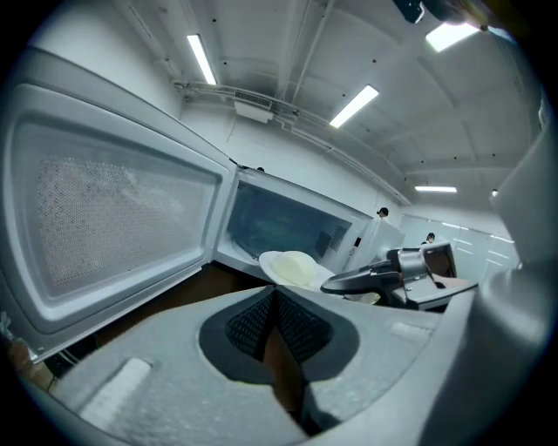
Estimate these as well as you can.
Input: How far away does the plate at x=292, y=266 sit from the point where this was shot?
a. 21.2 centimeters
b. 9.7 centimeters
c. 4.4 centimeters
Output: a
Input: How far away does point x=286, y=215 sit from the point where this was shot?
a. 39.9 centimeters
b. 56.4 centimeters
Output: b
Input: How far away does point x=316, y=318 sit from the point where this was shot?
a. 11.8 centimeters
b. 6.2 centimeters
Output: b
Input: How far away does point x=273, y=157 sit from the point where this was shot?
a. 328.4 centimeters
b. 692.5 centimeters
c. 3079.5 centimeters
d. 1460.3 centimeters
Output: a
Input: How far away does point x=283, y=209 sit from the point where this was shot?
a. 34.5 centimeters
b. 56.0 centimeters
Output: b
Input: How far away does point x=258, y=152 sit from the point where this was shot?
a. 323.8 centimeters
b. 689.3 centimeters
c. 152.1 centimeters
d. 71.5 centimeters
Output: a
